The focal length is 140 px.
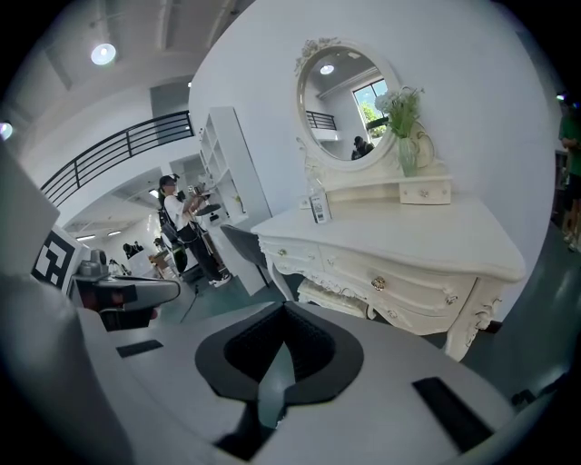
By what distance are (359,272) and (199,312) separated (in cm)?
180.6

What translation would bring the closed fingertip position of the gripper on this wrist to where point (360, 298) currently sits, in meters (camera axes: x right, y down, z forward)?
(0.231, 0.152, 0.266)

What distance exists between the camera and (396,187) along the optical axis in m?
0.442

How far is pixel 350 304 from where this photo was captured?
0.513 m

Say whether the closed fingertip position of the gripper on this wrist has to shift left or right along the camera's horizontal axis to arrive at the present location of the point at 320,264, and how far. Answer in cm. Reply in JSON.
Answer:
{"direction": "right", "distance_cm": 12.3}

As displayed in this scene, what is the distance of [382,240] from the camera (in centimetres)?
28.0

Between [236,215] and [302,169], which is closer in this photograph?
[302,169]

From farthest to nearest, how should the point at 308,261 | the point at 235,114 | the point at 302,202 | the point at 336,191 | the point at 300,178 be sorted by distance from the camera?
the point at 235,114
the point at 300,178
the point at 302,202
the point at 336,191
the point at 308,261

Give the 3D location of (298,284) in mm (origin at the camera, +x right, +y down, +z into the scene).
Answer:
(101, 528, 1324)

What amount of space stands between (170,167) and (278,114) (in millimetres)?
2870

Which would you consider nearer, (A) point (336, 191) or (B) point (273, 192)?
(A) point (336, 191)

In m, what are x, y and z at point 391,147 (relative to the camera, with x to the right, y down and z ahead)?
(0.411, -0.335, 0.420)

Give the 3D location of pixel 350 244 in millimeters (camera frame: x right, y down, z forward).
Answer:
(152, 31, 316)

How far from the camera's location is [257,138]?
3.414 feet

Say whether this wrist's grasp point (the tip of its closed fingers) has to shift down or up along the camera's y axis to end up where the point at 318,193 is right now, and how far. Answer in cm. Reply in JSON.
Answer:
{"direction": "up", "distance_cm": 17.4}

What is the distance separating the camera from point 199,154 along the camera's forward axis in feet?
8.306

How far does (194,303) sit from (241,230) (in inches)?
58.83

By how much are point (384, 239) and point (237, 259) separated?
1220mm

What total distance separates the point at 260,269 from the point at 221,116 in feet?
5.188

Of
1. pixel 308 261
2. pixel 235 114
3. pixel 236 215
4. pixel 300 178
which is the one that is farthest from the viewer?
pixel 236 215

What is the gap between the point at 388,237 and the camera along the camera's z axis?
0.279 meters

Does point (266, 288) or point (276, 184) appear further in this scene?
point (266, 288)

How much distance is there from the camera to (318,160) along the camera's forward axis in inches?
27.63

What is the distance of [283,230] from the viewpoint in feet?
1.860

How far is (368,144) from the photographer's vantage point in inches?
19.69

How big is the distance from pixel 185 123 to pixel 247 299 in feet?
12.780

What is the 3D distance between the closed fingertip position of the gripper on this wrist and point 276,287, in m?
1.388
